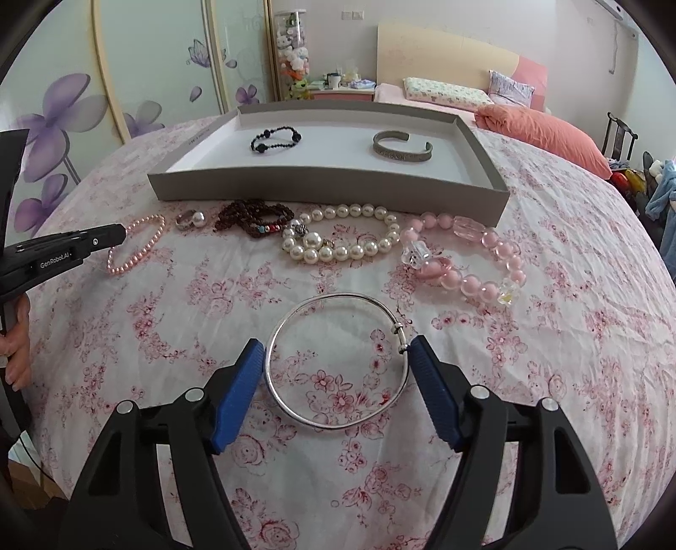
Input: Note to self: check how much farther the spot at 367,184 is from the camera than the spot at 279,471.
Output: About 3.3 inches
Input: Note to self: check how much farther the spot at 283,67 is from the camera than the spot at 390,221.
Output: About 54.4 inches
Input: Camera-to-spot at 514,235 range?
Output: About 6.9 inches
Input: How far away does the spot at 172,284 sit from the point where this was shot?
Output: About 6.1 inches
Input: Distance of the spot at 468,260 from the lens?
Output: About 6.3 inches
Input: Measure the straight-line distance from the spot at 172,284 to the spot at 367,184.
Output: About 6.0 inches
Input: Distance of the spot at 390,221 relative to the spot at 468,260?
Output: About 2.4 inches
